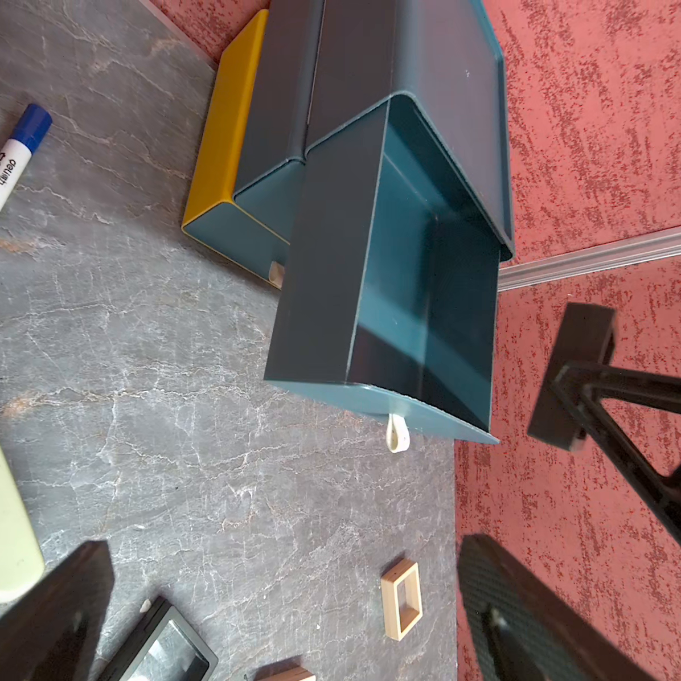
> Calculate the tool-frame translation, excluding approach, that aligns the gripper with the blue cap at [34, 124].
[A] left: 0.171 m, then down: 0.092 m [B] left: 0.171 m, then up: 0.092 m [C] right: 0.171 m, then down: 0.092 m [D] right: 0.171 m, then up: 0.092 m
[B]
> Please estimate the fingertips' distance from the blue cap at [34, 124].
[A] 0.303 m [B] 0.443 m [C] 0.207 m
[A]
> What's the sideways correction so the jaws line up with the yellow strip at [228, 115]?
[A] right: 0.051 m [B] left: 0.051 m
[B]
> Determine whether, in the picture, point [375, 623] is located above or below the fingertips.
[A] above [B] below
[B]
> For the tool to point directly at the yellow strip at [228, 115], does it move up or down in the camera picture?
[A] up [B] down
[A]
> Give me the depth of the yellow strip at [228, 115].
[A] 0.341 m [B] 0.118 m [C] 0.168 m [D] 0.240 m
[A]
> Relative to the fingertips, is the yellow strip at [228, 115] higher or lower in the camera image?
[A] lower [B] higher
[B]
